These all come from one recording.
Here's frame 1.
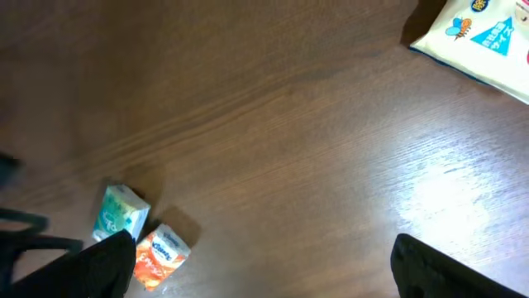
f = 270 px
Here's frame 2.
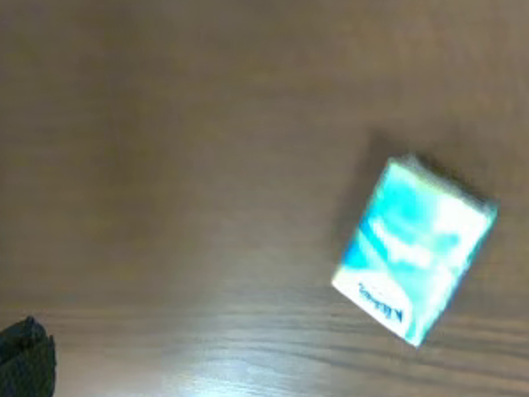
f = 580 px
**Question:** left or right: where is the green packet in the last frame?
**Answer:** Right.

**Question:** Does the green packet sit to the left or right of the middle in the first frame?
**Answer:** Left.

